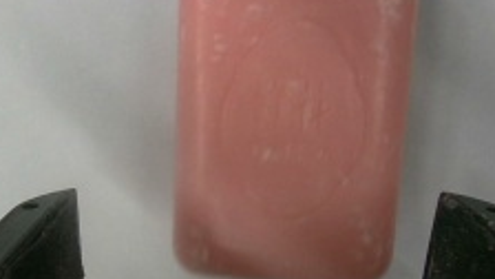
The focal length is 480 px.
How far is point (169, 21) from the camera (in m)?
0.135
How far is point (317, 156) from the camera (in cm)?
11.0
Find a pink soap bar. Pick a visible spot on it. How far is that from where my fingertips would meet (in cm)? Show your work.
Where the fingertips would meet: at (242, 227), depth ≈ 11.2 cm
Pink soap bar: at (297, 9), depth ≈ 10.6 cm
Ahead = object depth - fingertip depth = 10.6 - 11.2 = -0.6 cm
Right of the fingertips ≈ 1.2 cm
Down from the fingertips ≈ -4.8 cm
Distance = √(ahead² + right² + down²) = √((-0.6)² + 1.2² + (-4.8)²) = 5.0 cm
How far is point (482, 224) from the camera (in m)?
0.083
